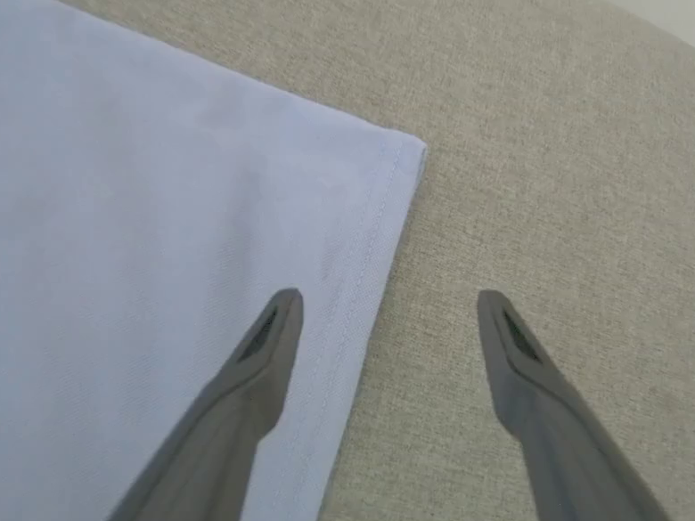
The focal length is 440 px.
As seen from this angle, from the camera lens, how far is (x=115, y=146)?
173mm

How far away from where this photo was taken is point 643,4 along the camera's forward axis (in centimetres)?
37.7

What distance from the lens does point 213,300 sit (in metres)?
0.16

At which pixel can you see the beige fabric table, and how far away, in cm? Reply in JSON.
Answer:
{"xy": [579, 149], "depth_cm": 21.9}

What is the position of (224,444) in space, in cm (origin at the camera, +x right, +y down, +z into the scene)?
(-1.9, 2.9, 7.1)

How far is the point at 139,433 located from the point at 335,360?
0.222ft

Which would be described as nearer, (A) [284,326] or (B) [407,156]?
(A) [284,326]

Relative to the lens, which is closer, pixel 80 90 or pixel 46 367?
pixel 46 367

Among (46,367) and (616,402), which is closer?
(46,367)

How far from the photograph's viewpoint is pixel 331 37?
210 mm

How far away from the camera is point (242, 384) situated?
82mm

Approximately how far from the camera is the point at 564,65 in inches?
9.34

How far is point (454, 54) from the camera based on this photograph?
221mm

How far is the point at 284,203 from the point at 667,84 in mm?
252

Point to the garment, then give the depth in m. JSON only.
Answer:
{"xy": [44, 195], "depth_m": 0.163}

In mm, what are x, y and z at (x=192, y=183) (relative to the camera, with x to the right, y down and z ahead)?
(-57, -29, 173)

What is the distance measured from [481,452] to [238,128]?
161 millimetres

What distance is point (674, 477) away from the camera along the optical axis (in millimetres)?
177

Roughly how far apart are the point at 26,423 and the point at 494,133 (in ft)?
0.71
